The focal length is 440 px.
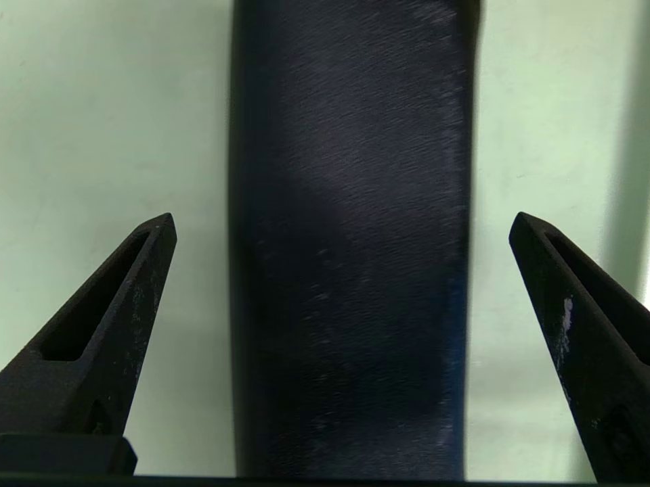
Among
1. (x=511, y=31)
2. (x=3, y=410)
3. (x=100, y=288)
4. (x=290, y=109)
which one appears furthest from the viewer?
(x=511, y=31)

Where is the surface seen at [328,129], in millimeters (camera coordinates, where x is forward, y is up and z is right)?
(115, 30, 1)

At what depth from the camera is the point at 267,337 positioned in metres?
0.118

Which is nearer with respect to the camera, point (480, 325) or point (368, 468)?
point (368, 468)

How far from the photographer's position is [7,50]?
0.492ft

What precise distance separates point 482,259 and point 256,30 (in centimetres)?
10.3

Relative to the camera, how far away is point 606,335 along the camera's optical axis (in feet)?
0.260

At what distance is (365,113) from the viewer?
11.5 centimetres

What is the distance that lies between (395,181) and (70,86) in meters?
0.120

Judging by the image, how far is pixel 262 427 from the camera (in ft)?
0.392

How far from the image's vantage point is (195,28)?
150 millimetres

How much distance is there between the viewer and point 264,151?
116 millimetres

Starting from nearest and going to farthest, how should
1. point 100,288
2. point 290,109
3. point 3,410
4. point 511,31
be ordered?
point 3,410
point 100,288
point 290,109
point 511,31

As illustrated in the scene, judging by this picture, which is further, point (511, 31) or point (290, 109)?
point (511, 31)

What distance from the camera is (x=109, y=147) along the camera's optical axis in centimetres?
15.2

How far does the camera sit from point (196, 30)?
0.491 feet

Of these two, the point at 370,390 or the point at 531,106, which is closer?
the point at 370,390

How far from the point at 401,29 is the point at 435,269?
0.209ft

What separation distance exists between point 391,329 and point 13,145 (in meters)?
0.146

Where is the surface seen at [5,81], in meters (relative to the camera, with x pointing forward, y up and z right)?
(0.150, 0.058, -0.114)

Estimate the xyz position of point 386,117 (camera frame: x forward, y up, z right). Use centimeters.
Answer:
(11.6, 3.3, 1.6)

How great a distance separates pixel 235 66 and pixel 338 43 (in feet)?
0.095

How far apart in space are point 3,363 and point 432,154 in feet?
0.549
